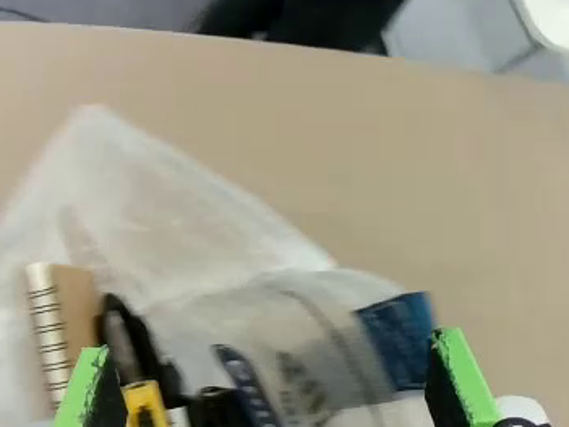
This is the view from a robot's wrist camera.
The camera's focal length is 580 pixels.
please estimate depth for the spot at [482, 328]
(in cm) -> 57.3 cm
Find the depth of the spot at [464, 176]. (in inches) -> 25.2 in
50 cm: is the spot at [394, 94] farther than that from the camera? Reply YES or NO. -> YES
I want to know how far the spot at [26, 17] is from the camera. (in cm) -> 143.3 cm
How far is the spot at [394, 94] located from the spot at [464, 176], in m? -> 0.122 m
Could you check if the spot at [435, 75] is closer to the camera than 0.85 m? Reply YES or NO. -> YES
